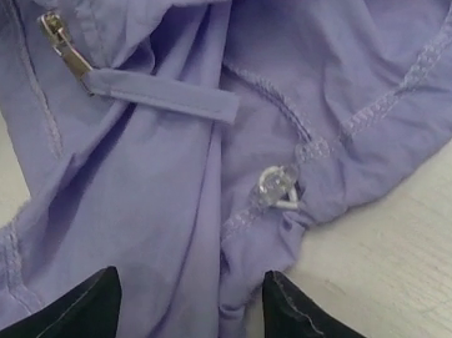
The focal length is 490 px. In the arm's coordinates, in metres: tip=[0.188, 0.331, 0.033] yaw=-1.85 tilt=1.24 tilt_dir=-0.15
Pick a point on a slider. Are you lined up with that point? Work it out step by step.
Slider: pixel (63, 48)
Spot straight below the gripper: (190, 284)
Offset right in the image: about -0.041 m
Offset up in the image: about 0.081 m
Image right, in the arm's axes = (cos(yaw), sin(yaw)) = (cos(-1.85), sin(-1.85)) = (-0.276, -0.961)
Image up, in the arm's axes = (-sin(yaw), cos(yaw)) = (0.961, -0.276)
Move = offset right * image right + offset up * image up = -0.041 * (-0.276, -0.961) + 0.081 * (0.961, -0.276) = (0.089, 0.017) m
Goal = tip + move = (0.188, 0.331) + (0.089, 0.017) = (0.277, 0.348) m
Distance to move = sqrt(0.089^2 + 0.017^2) = 0.091 m
Lined up (within 0.02 m)? 0.091 >= 0.02, so no
